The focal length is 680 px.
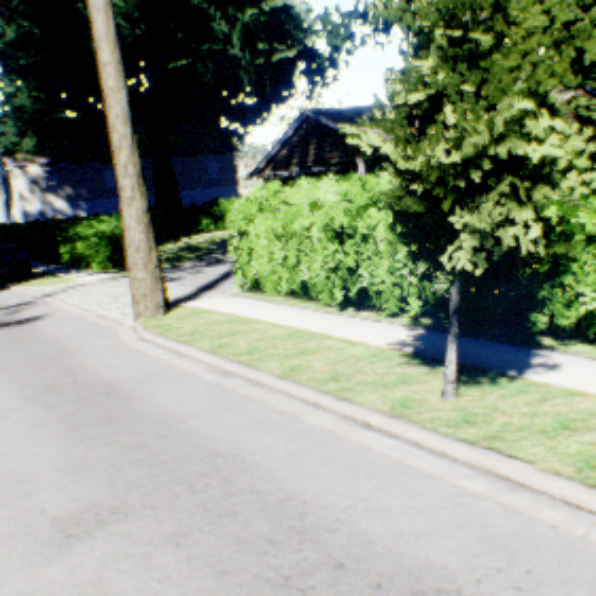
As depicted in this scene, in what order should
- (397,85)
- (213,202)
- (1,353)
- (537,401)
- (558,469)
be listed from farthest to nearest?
(213,202) > (1,353) > (537,401) > (397,85) > (558,469)

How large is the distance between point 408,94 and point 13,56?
5231cm

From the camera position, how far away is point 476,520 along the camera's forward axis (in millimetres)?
5522

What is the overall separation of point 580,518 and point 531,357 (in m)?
4.30

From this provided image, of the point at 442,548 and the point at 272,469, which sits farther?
the point at 272,469

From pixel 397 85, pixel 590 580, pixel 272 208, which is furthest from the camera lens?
pixel 272 208

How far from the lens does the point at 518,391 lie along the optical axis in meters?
8.04

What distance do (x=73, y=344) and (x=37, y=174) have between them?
1980 inches

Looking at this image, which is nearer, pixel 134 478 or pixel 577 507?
pixel 577 507

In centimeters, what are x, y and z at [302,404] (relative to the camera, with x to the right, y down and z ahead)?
(11, 141, 919)

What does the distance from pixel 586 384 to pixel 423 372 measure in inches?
89.6

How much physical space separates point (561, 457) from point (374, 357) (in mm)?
4595

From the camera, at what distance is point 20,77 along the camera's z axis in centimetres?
5271

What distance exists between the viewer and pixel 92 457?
8.37m

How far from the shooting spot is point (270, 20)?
153 feet

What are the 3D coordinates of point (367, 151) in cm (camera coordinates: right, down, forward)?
(78, -158, 720)

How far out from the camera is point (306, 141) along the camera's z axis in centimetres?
2890

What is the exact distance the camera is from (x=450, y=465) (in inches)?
260

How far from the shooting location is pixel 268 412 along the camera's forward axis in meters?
9.04

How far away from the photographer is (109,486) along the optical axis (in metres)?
7.42

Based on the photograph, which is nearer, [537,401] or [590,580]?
[590,580]

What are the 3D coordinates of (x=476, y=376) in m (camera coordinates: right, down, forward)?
(2.40, 1.04, 8.85)

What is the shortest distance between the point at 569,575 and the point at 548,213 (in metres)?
6.38
